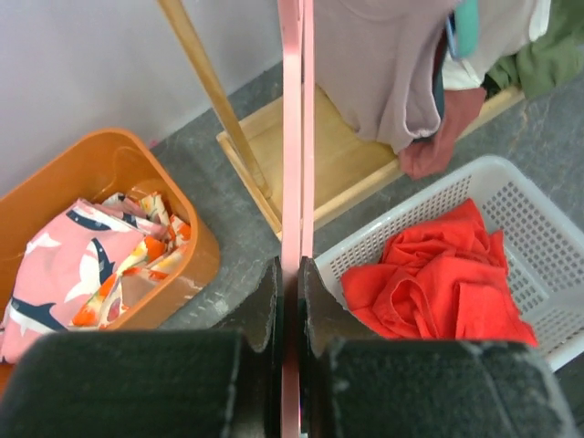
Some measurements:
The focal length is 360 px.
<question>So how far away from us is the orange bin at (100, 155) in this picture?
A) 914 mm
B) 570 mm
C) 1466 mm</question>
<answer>B)</answer>
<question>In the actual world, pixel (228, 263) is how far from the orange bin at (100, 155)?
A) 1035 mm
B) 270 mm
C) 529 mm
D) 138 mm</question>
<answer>B)</answer>
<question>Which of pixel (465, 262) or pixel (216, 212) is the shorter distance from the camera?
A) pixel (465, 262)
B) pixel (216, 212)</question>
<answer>A)</answer>
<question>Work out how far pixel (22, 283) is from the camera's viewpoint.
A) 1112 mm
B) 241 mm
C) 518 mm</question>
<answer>C)</answer>
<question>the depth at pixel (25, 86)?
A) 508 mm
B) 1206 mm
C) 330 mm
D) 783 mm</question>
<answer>A)</answer>
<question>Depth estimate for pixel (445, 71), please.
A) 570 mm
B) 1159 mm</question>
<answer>A)</answer>
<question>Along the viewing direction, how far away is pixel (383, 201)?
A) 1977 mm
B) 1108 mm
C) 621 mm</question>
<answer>C)</answer>
